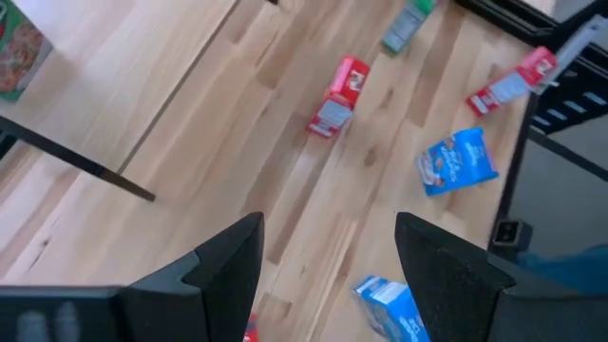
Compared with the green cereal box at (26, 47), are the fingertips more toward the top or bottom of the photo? bottom
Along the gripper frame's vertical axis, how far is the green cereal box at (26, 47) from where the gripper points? 0.069 m up
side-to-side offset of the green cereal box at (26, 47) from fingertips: 0.277 m left
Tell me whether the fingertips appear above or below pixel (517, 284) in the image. above
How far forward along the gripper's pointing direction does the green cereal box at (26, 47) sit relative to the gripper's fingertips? 0.215 m
